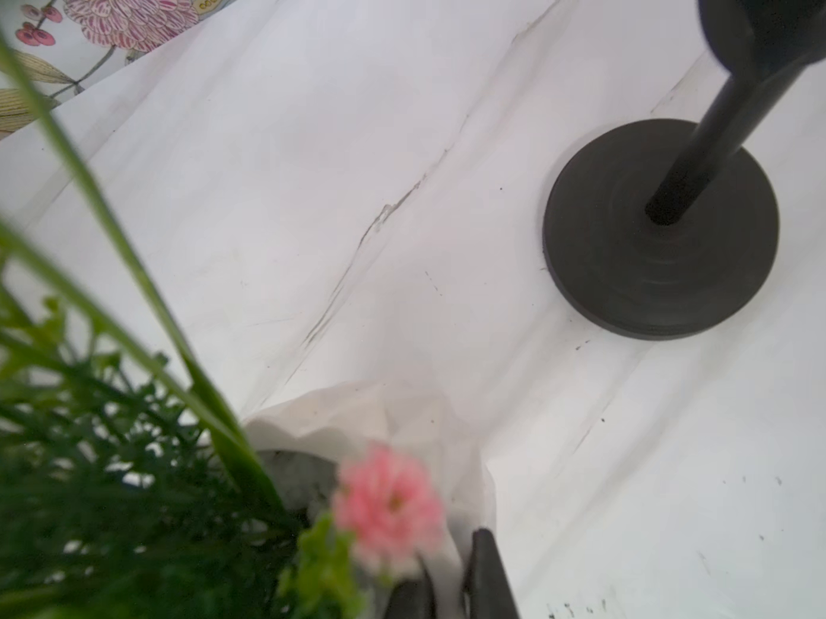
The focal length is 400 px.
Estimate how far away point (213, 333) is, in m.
0.255
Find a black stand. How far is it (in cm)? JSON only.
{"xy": [662, 216], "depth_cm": 19.0}
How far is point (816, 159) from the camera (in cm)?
20.9
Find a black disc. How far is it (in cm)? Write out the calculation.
Position in the image: (654, 280)
Edge pixels: (558, 179), (762, 283)
Size in pixels = sqrt((762 - 558)^2 + (283 - 179)^2) = 229 px
Actual size ≈ 11.0 cm
Depth = focal length * actual size / size in pixels = 400 * 11.0 / 229 = 19.2 cm
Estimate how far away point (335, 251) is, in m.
0.250
